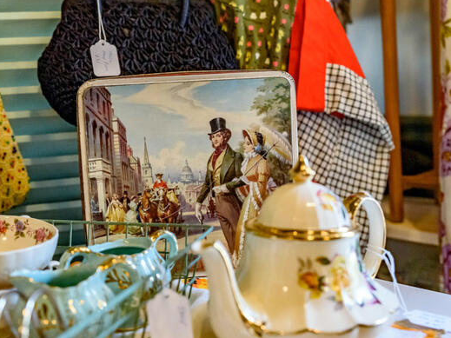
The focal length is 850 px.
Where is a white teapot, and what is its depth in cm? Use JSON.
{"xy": [301, 277], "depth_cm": 87.0}
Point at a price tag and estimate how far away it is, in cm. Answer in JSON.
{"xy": [169, 321], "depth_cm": 85.7}
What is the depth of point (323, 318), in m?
0.850
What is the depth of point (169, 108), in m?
1.221
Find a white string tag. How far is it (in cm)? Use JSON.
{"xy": [418, 313], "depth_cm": 104.3}
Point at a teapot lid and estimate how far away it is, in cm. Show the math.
Location: (303, 209)
Endpoints: (261, 205), (348, 214)
Span in pixels = sqrt((348 - 261)**2 + (214 - 205)**2) = 87 px
Physical span ~ 9.2 cm
Distance from the camera = focal length * physical span / span in pixels = 850 * 9.2 / 87 = 89.9 cm
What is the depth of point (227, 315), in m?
0.859
